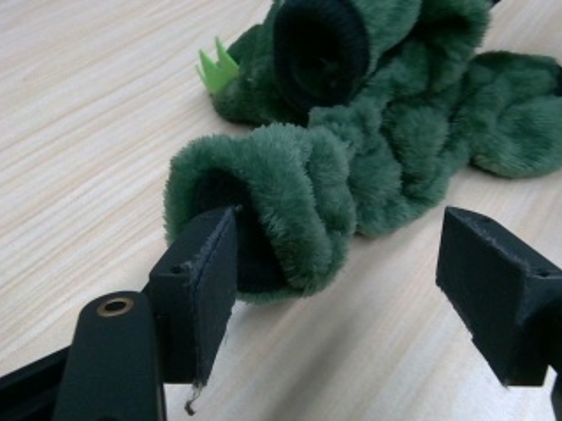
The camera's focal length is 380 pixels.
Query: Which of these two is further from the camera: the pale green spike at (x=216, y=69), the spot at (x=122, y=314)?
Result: The pale green spike at (x=216, y=69)
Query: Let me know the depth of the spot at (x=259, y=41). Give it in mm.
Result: 176 mm
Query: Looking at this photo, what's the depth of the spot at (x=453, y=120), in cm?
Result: 17.7 cm
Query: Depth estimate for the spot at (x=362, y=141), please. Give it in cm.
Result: 15.0 cm
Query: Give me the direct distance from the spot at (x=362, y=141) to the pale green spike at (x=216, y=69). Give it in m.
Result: 0.101 m
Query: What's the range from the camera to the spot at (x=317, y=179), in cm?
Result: 12.3 cm
